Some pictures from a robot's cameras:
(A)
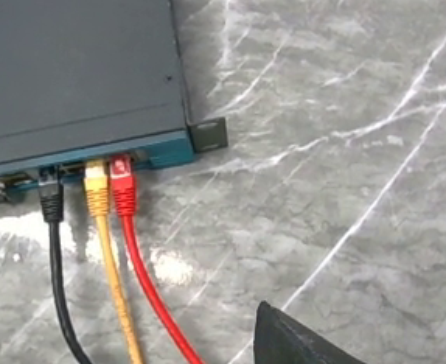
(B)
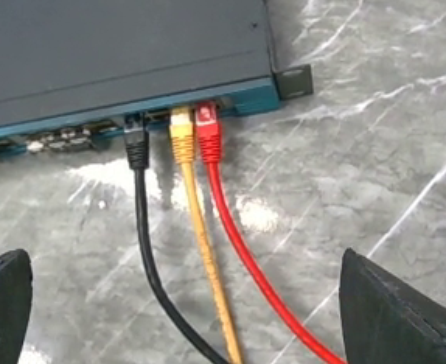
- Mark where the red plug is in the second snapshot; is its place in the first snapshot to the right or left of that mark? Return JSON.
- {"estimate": "left"}
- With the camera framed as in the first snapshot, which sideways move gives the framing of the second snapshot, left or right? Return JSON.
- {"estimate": "left"}
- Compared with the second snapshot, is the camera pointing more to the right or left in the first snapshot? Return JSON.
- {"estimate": "right"}
